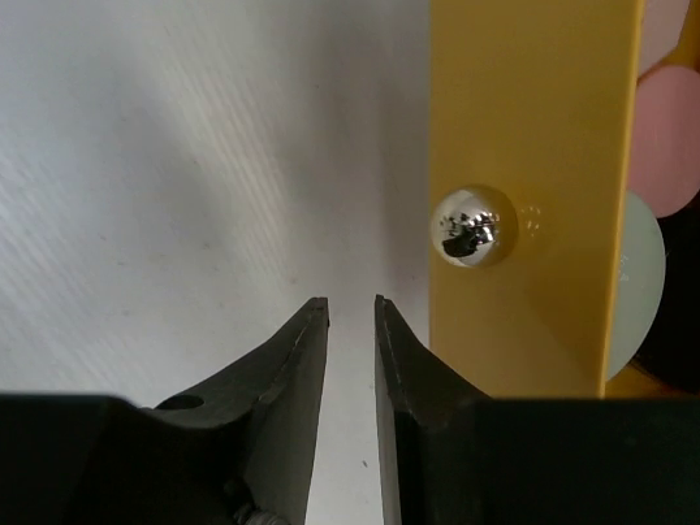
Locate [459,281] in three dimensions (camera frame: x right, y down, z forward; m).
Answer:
(0.033, 0.006, 0.150)

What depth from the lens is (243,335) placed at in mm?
264

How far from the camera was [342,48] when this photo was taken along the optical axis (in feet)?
0.798

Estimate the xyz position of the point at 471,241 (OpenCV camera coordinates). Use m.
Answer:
(0.031, -0.005, 0.128)

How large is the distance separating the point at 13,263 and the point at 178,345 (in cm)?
7.9

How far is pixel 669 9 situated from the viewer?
0.476ft

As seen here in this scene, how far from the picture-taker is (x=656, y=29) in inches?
5.77

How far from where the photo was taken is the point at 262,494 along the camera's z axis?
0.062 meters

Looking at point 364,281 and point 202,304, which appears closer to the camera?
point 202,304

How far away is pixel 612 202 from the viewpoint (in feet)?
0.361

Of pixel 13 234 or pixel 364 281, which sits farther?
pixel 364 281

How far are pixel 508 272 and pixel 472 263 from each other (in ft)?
0.037

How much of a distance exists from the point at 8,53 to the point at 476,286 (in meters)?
0.199

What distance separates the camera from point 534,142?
0.123 m

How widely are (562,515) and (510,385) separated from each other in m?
0.118

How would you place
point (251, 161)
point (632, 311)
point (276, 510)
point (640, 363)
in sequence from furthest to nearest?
point (251, 161) → point (640, 363) → point (632, 311) → point (276, 510)

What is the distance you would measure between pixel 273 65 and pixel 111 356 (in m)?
0.156

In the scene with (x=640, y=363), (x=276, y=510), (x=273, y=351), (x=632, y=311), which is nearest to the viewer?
(x=276, y=510)

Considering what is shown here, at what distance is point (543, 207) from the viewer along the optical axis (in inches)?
4.86

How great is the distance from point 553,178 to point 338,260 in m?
0.162

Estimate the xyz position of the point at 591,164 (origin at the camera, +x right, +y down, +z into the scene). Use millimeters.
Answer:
(54, -22, 112)

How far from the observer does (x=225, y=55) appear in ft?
0.743

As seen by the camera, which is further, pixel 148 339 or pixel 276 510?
pixel 148 339
